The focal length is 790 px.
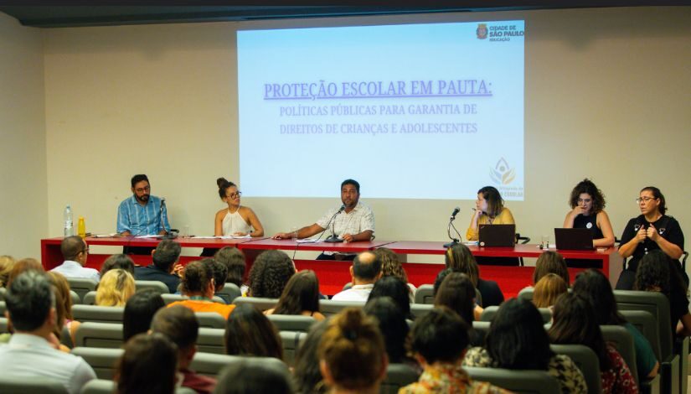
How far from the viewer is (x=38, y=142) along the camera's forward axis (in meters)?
9.71

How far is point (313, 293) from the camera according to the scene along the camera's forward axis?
12.4 feet

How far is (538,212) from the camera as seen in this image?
8.19m

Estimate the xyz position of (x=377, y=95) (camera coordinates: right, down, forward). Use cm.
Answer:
(34, -108, 853)

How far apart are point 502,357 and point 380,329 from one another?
1.42 ft

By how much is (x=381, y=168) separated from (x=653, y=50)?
2.98 m

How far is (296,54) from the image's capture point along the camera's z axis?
28.8ft

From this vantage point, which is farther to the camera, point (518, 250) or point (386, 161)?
point (386, 161)

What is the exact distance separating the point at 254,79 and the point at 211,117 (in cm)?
71

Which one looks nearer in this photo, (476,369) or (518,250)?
(476,369)

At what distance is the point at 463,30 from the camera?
324 inches

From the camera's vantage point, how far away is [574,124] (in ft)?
26.4

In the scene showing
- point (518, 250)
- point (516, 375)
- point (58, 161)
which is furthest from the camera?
point (58, 161)

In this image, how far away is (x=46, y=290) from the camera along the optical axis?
271 cm

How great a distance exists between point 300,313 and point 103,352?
113cm

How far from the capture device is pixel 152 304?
316cm

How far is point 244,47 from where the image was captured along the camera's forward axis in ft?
29.5

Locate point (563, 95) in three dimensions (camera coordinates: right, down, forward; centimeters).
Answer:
(221, -103, 805)

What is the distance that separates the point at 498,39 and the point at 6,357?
6.48 m

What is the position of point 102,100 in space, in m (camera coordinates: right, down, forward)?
(-2.94, -1.17, 9.62)

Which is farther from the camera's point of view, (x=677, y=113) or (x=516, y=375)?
(x=677, y=113)

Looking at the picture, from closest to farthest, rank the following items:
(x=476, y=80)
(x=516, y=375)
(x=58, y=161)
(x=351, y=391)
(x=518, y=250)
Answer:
(x=351, y=391)
(x=516, y=375)
(x=518, y=250)
(x=476, y=80)
(x=58, y=161)

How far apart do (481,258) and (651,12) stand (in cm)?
307
